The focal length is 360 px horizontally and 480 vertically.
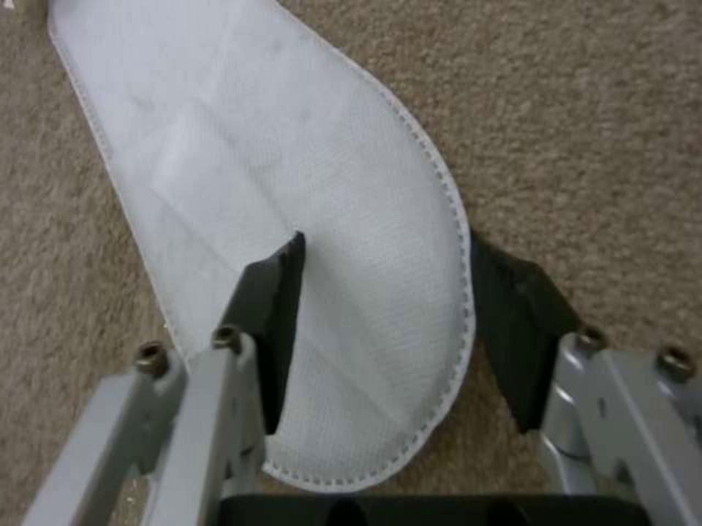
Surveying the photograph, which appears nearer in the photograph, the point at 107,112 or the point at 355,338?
the point at 355,338

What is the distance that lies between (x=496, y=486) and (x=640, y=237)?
7.6 centimetres

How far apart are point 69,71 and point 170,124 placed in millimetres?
77

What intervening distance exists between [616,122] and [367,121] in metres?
0.085

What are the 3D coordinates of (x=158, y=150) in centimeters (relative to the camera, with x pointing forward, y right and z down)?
(15.4, -8.4, -3.6)

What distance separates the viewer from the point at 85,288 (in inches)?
6.08

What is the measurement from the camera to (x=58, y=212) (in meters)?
0.167

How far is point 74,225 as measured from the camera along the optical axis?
16.2 centimetres

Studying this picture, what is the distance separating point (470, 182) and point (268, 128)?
0.266 ft

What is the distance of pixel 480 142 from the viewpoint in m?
0.132

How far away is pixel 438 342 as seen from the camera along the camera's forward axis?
118 mm

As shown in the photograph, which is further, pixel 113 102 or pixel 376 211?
pixel 113 102

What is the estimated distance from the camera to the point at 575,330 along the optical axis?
78 millimetres

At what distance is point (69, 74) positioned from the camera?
0.182 m

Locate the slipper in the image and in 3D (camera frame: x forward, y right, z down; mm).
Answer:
[293, 161], at (140, -23, -29)

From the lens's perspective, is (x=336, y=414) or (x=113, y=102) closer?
(x=336, y=414)

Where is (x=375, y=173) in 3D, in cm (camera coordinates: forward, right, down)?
(13.3, 0.9, -2.4)

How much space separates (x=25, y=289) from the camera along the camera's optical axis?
0.163 m
